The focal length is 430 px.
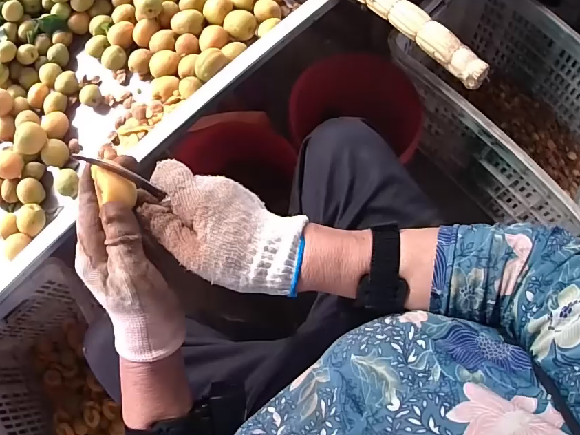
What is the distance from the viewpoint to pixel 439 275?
0.291 m

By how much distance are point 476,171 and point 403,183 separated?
1.386ft

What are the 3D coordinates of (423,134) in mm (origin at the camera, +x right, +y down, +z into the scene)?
(298, -175, 897)

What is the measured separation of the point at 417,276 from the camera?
29.6 centimetres

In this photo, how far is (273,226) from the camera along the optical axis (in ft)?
1.029

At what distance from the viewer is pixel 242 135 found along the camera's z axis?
81.0 centimetres

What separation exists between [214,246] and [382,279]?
12.1cm

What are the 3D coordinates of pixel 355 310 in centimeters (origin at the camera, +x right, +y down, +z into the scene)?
(5.2, 7.3, 32.8)

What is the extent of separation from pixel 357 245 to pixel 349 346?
74 mm

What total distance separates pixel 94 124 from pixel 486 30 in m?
0.901

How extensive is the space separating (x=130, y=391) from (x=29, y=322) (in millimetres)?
653

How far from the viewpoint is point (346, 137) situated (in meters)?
0.515

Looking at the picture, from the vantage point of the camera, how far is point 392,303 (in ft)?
1.000

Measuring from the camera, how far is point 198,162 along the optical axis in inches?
33.67

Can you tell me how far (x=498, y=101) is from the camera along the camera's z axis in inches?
36.47

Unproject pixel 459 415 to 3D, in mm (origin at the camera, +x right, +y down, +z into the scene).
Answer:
(94, 106, 199)

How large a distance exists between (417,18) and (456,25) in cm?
59.3

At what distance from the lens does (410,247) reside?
0.303 meters
